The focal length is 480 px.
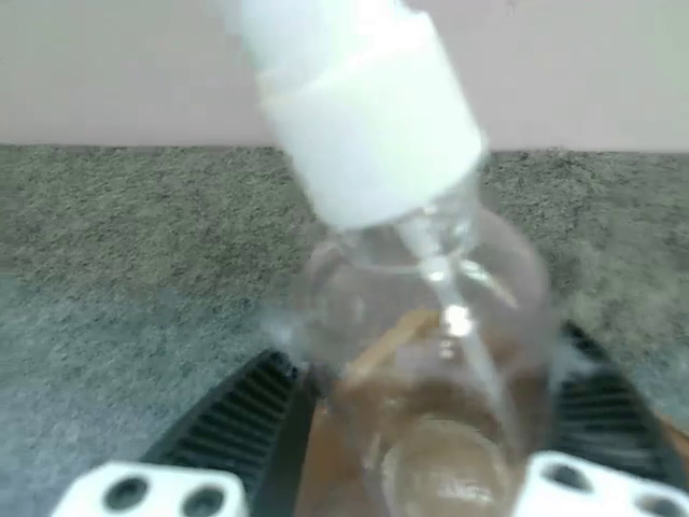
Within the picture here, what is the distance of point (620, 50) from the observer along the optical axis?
0.630ft

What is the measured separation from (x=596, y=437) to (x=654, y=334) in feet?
0.327

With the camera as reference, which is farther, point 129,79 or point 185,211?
point 129,79

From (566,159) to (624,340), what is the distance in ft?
0.303

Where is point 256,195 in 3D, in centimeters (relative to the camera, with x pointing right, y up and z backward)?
(-4.2, 3.0, -23.5)

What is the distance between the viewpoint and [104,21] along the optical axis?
23.5 centimetres

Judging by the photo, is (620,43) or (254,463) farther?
(620,43)

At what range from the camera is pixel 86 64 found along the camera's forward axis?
0.844 feet

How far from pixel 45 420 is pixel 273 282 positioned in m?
0.093

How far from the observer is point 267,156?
254 millimetres

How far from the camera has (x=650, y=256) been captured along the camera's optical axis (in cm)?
17.7

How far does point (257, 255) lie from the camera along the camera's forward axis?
20.8cm

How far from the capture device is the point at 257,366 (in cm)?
11.1

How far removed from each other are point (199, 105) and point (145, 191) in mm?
54

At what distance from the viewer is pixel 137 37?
238mm

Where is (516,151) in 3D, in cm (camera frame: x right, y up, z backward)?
(8.0, 4.9, -22.6)

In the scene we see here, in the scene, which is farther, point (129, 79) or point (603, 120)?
point (129, 79)
